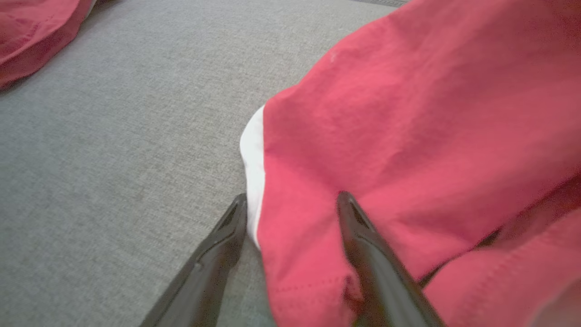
(1) How far is the spot at pixel (303, 132) from me, looking through this camera?
Solution: around 0.099 m
(2) How far is the spot at pixel (407, 76) from me, looking through this camera?
Solution: around 0.094 m
(3) How far is the spot at pixel (242, 116) from me, looking through this camera?
Solution: around 0.121 m
(4) How far is the spot at pixel (406, 110) from me, looking through this camera?
Solution: around 0.089 m
